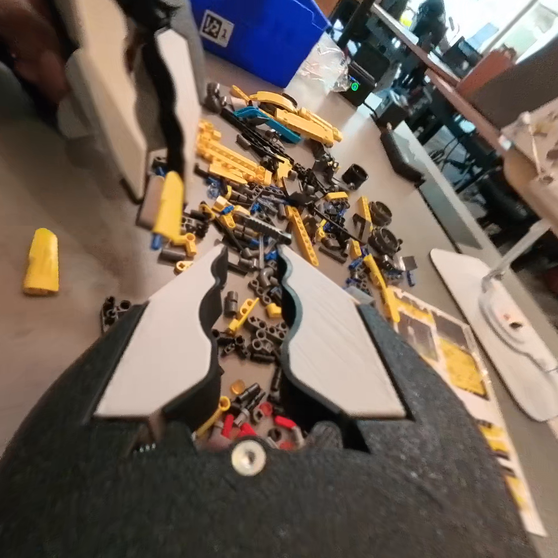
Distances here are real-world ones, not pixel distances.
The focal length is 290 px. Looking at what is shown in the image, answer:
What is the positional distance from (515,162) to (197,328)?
41.4cm

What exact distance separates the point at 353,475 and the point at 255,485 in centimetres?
1.7

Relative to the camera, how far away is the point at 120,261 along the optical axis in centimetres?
17.5

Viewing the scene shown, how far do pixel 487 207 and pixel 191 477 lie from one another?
2.501 metres

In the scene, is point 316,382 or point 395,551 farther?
point 316,382

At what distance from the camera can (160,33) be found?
155 millimetres

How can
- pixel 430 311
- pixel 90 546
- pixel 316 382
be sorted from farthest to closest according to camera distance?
pixel 430 311 → pixel 316 382 → pixel 90 546

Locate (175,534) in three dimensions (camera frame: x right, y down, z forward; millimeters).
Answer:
(-16, 38, 42)

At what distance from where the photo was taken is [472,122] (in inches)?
67.58

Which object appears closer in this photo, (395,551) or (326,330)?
(395,551)

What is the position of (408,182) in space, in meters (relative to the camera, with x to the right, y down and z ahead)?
(0.233, -0.177, 0.551)

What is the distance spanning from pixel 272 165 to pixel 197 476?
0.313 metres

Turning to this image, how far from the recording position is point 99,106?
0.123 m

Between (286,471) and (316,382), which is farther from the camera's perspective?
(316,382)

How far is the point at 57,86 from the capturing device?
16.6cm

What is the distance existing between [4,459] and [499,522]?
9.0 cm

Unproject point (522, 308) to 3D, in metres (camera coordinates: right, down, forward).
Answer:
(0.378, 0.047, 0.491)

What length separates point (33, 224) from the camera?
157 millimetres

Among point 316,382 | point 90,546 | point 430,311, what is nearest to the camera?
point 90,546

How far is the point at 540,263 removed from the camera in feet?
11.584

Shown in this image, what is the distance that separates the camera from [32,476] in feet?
0.162

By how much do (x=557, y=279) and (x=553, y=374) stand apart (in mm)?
3807

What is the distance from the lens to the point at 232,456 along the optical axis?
5.1 centimetres
